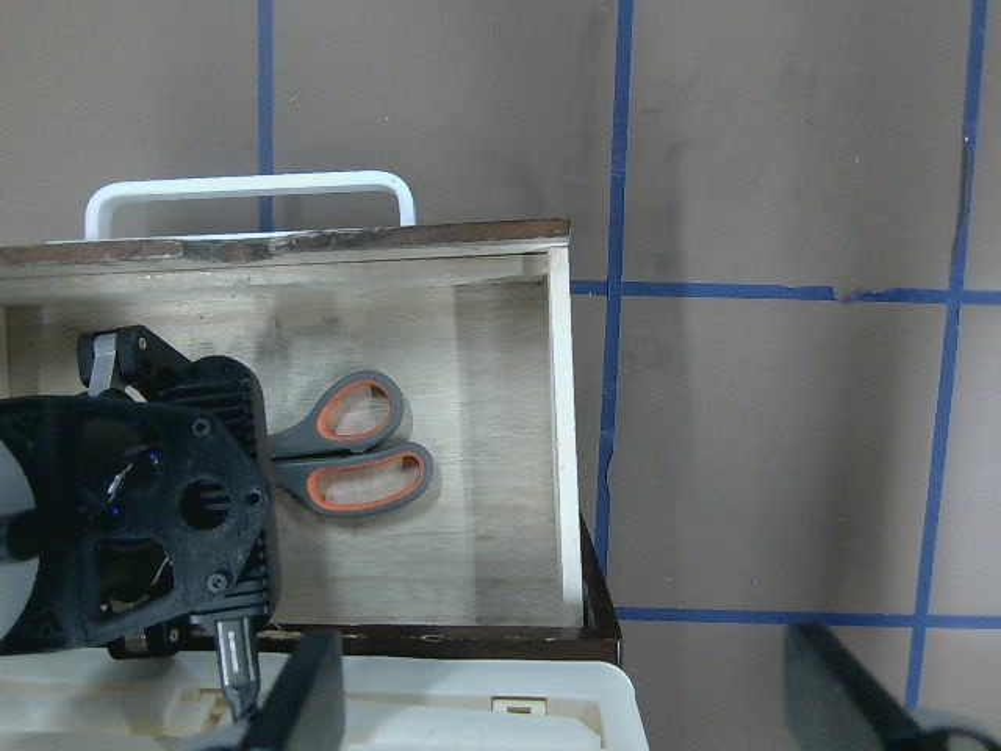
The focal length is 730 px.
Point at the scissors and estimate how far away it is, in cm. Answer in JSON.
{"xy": [332, 460], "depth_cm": 39.1}
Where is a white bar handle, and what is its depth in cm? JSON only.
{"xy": [363, 180], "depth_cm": 37.5}
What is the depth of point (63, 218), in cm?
50.8
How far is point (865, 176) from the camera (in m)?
0.498
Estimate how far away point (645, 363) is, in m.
0.514
